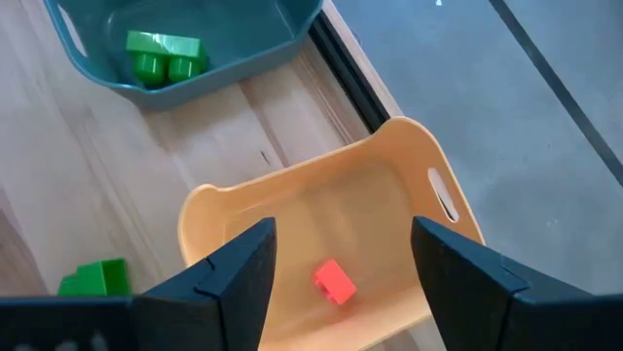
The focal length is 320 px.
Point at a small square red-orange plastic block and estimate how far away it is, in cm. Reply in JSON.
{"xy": [334, 283], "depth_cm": 26.5}
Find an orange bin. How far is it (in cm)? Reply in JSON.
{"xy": [343, 201], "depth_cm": 31.1}
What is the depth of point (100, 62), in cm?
27.6
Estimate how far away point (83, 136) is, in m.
0.293
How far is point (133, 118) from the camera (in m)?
0.303
